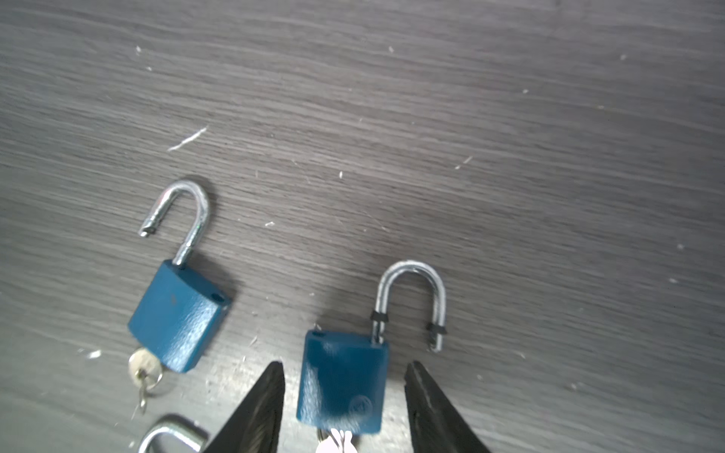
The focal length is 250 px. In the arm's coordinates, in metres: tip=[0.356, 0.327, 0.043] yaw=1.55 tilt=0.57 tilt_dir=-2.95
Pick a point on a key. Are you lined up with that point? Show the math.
Key: pixel (143, 369)
Going straight down, the gripper lands at: (347, 358)
Gap right in the picture: about -0.102 m
Gap up in the picture: about -0.010 m
Picture right, in the arm's axes = (cos(yaw), sin(yaw)) = (cos(1.55), sin(1.55)) = (0.021, 1.000)
Picture up, in the arm's axes = (-sin(yaw), cos(yaw)) = (-1.000, 0.021)
Move = gap right * picture right + gap up * picture up = -0.102 * (0.021, 1.000) + (-0.010) * (-1.000, 0.021) = (0.008, -0.102) m
Target = tip + move = (0.356, 0.327) + (0.008, -0.102) = (0.364, 0.225) m
Length of the move = sqrt(0.008^2 + (-0.102)^2) = 0.102 m
Lined up (within 0.02 m)? 0.102 >= 0.02, so no
